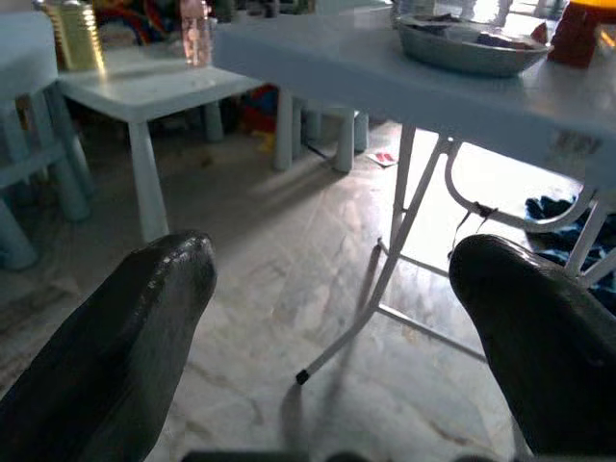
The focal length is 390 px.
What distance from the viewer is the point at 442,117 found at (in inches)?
13.85

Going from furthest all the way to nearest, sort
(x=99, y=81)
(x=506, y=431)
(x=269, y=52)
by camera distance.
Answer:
(x=99, y=81), (x=506, y=431), (x=269, y=52)

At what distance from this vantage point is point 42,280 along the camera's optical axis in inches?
42.27

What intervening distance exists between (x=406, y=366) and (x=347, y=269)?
352mm

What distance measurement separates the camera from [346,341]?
0.916 metres

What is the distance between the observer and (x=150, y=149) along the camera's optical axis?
104.9cm

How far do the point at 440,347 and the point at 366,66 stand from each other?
0.840 meters

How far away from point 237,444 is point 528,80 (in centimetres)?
80.9

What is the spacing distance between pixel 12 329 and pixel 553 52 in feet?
4.008

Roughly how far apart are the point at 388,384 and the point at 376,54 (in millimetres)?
758

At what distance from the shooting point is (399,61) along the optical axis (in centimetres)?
40.9

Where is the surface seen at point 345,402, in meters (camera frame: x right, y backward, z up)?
(0.078, -0.885, -0.387)

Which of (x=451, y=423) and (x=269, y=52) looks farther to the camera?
(x=451, y=423)

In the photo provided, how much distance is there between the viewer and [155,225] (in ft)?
3.787

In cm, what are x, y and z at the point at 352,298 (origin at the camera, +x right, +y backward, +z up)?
(12.1, -112.5, -19.2)

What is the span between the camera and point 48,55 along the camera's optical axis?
101.8 centimetres

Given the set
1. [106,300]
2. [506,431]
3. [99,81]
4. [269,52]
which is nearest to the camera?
[106,300]

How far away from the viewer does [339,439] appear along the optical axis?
0.825 m

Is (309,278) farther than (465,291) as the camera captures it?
Yes

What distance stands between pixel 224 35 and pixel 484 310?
43.7 cm

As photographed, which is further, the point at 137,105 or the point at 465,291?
the point at 137,105

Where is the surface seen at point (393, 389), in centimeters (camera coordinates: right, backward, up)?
(19.4, -91.8, -37.0)

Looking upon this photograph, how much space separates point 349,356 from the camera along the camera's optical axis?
0.976m
